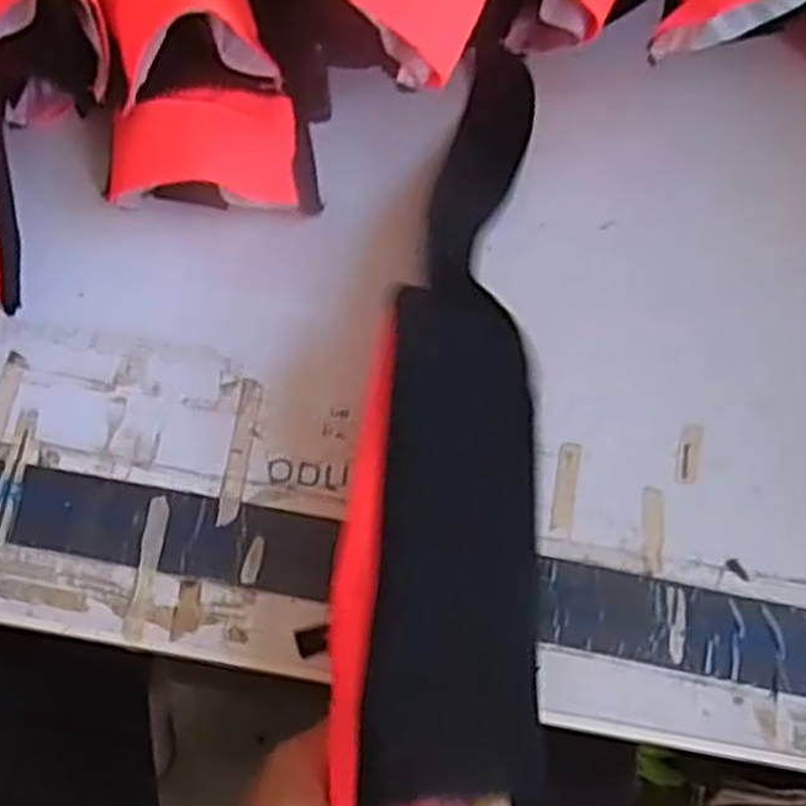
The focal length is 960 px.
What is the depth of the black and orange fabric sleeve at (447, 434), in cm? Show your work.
Edges: (489, 50), (489, 798)
Real size ≈ 33.8 cm
Size in pixels = 798 − 50 = 748 px
Depth = focal length × real size ÷ size in pixels = 960 × 33.8 ÷ 748 = 43.4 cm
